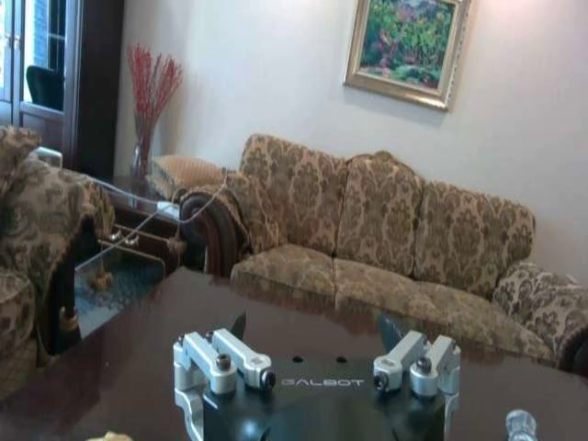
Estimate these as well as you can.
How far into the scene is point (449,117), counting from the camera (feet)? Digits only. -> 7.3
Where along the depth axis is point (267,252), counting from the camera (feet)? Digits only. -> 5.4
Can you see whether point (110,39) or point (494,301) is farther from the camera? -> point (110,39)
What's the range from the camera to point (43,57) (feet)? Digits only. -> 6.7
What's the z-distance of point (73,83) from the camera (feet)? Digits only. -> 6.6
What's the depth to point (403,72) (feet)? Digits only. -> 7.3
